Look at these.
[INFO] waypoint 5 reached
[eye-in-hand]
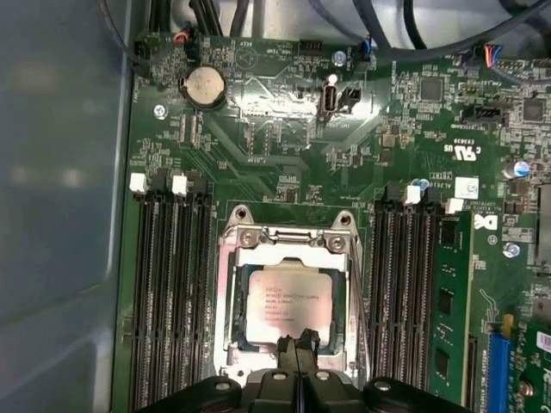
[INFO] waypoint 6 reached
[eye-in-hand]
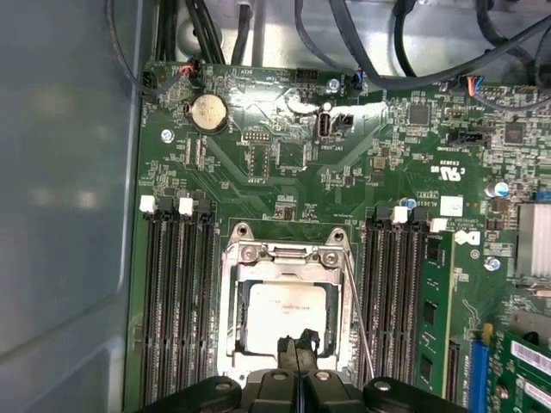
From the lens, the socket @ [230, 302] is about 197 mm away.
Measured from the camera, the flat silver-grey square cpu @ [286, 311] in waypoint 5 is 175 mm away.
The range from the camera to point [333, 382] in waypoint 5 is 104 mm.
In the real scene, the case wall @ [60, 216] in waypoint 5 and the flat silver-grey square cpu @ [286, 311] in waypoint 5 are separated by 111 mm, point to point.
